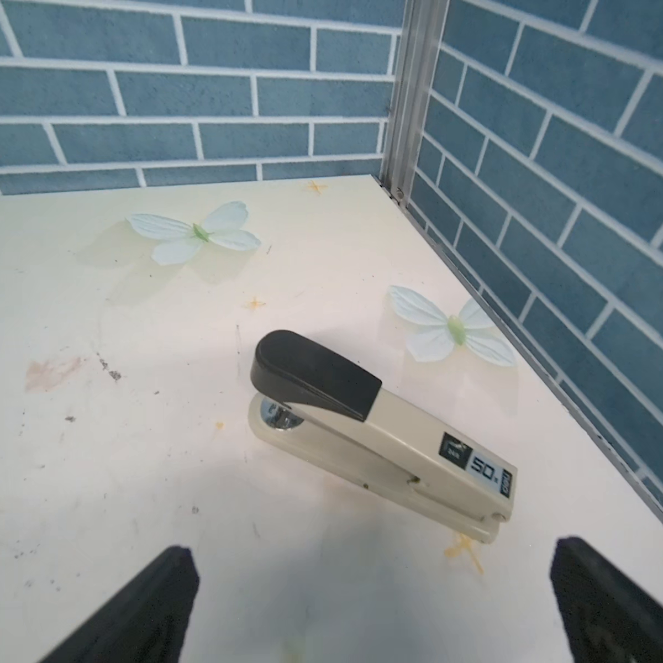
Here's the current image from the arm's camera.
In the pointing direction, the distance still to close between the jaws and the stapler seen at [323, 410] is 8.5cm.
The sideways correction needed to align the end effector with the stapler is 2.0cm left.
